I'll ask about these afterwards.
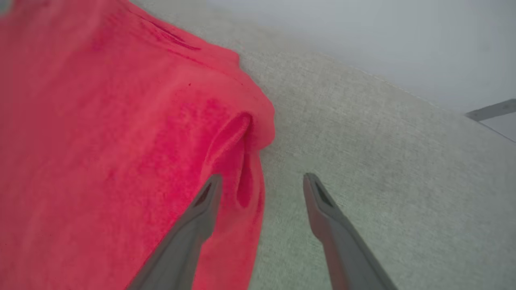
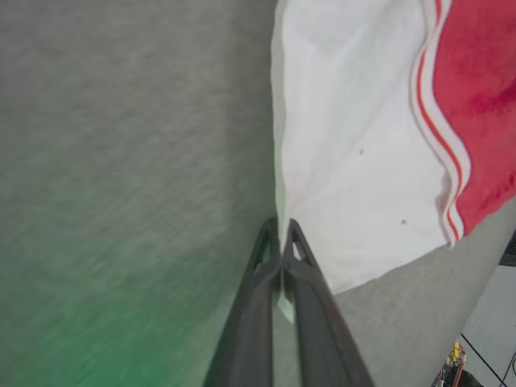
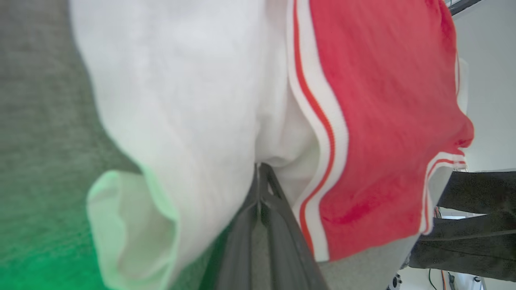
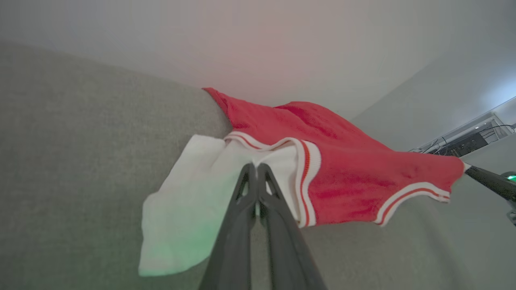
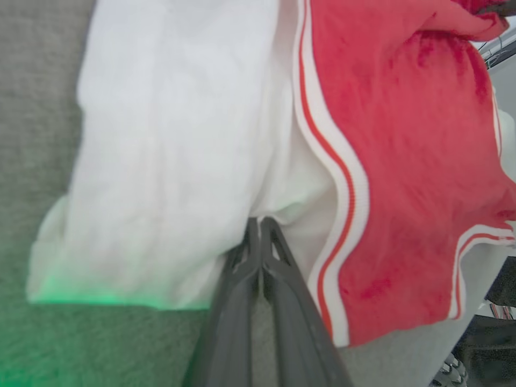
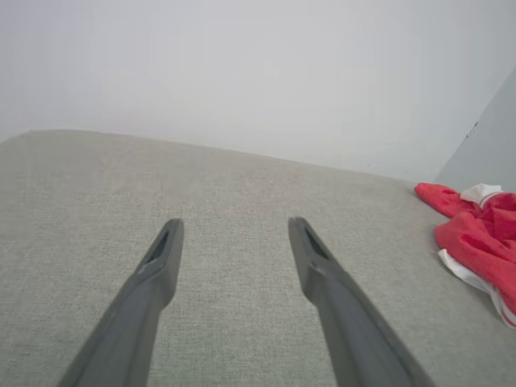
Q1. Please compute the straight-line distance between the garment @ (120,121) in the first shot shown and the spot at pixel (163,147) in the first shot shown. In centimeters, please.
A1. 5.7 centimetres

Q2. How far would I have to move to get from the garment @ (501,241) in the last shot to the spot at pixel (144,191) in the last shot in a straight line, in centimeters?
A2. 45.6 centimetres

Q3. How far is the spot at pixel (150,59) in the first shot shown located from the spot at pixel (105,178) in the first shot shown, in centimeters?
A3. 13.6 centimetres

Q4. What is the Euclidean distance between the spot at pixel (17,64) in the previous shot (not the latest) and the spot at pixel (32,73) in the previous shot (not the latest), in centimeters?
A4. 0.4 centimetres

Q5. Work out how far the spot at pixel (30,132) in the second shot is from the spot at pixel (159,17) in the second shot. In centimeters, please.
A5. 5.3 centimetres

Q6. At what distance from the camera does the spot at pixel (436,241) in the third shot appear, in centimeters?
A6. 64.5 centimetres

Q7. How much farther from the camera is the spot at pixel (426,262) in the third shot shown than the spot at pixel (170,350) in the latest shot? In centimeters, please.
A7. 46.8 centimetres

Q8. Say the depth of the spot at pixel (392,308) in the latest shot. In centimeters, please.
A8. 26.9 centimetres

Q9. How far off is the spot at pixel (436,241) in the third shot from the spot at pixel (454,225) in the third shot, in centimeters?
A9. 7.9 centimetres

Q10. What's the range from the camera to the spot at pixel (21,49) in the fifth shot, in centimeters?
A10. 6.3 centimetres

